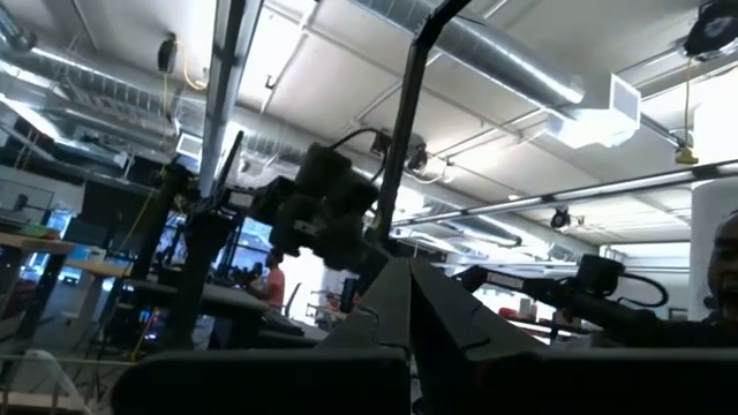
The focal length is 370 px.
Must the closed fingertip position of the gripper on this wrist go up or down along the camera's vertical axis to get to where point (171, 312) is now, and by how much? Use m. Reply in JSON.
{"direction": "down", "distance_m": 0.169}

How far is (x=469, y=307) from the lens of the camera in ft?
0.24

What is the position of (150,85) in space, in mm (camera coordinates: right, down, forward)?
(-1833, -1039, 3064)

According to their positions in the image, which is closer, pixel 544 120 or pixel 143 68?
pixel 544 120

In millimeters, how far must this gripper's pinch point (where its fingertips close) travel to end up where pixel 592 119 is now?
2169

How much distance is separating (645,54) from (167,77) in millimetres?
3322

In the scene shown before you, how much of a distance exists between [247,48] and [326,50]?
634 mm

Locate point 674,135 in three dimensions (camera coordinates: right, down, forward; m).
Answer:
(1.850, -0.465, 2.261)

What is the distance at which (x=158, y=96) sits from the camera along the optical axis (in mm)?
3058

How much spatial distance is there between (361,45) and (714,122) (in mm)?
2022

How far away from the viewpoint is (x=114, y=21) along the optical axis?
8.736 feet

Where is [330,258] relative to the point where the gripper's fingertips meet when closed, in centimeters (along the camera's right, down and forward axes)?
(-5.7, 3.4, 31.2)

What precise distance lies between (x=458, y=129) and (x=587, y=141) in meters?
0.94

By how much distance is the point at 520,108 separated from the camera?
95.30 inches

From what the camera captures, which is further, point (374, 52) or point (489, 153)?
point (489, 153)

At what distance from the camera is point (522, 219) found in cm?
364.7

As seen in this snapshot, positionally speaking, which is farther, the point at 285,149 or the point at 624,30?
the point at 285,149

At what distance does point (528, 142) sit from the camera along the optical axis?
2.71 m

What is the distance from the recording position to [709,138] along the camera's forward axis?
6.667ft

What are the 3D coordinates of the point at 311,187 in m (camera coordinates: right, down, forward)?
(-0.079, -0.031, 0.491)

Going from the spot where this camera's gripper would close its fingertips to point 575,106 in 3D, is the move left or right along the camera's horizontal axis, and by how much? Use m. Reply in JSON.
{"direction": "right", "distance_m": 1.051}

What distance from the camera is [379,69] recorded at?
2477 mm

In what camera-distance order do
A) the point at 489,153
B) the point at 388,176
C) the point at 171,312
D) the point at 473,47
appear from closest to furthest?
1. the point at 171,312
2. the point at 388,176
3. the point at 473,47
4. the point at 489,153

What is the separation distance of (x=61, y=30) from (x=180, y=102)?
1007 millimetres

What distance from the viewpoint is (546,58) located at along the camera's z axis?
6.012 ft

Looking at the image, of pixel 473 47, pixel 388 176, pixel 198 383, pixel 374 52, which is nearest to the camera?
pixel 198 383

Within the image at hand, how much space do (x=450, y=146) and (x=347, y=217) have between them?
2.72m
